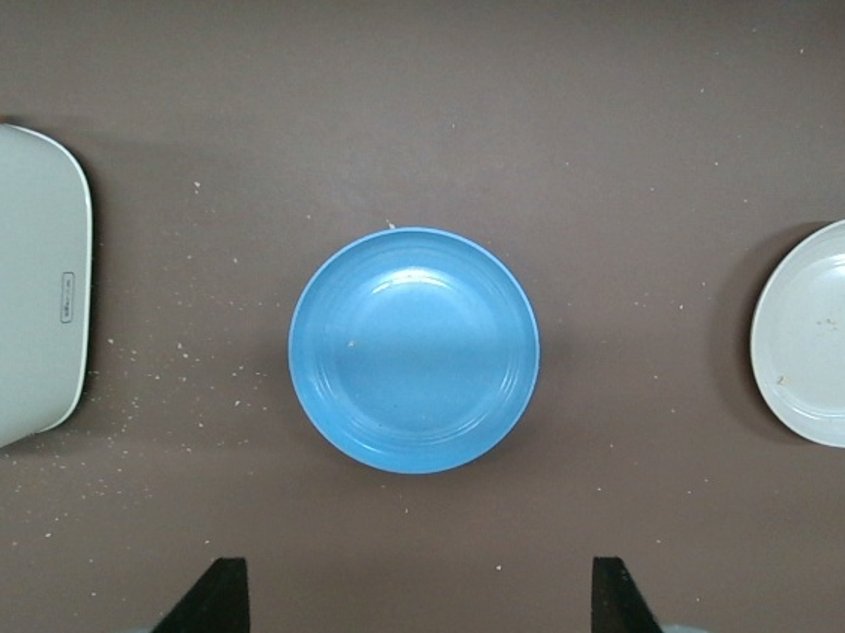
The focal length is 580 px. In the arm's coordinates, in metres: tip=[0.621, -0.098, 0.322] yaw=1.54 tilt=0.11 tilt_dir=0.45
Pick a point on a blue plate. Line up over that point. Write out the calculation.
Blue plate: pixel (414, 352)
Going straight down, the gripper lands at: (426, 353)
Gap right in the image ~ -0.010 m
Gap up in the image ~ 0.001 m
Image right, in the arm's axes = (cos(yaw), sin(yaw)) = (cos(1.54), sin(1.54)) = (0.031, 1.000)
Image up, in the arm's axes = (-sin(yaw), cos(yaw)) = (-1.000, 0.031)
Move = gap right * image right + gap up * image up = -0.010 * (0.031, 1.000) + 0.001 * (-1.000, 0.031) = (-0.001, -0.010) m
Goal = tip + move = (0.621, -0.098) + (-0.001, -0.010) = (0.620, -0.108) m
Length of the move = sqrt((-0.001)**2 + (-0.010)**2) = 0.010 m
Already lined up (within 0.02 m)? 0.010 < 0.02, so yes
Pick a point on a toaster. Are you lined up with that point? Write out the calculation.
Toaster: pixel (26, 292)
Going straight down, the gripper lands at: (426, 353)
Gap right in the image ~ -0.257 m
Gap up in the image ~ 0.065 m
Image right, in the arm's axes = (cos(yaw), sin(yaw)) = (cos(1.54), sin(1.54)) = (0.031, 1.000)
Image up, in the arm's axes = (-sin(yaw), cos(yaw)) = (-1.000, 0.031)
Move = gap right * image right + gap up * image up = -0.257 * (0.031, 1.000) + 0.065 * (-1.000, 0.031) = (-0.073, -0.255) m
Goal = tip + move = (0.621, -0.098) + (-0.073, -0.255) = (0.548, -0.353) m
Length of the move = sqrt((-0.073)**2 + (-0.255)**2) = 0.265 m
Lined up (within 0.02 m)? 0.265 >= 0.02, so no
